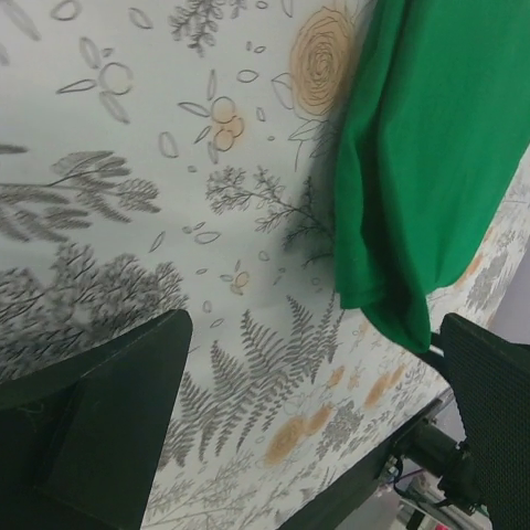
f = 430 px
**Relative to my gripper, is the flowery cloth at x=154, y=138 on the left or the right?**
Left.

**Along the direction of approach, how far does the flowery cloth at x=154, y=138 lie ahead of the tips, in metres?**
0.028 m.

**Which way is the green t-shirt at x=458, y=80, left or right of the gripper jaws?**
Right.

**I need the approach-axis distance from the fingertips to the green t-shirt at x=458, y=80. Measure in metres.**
0.130 m.

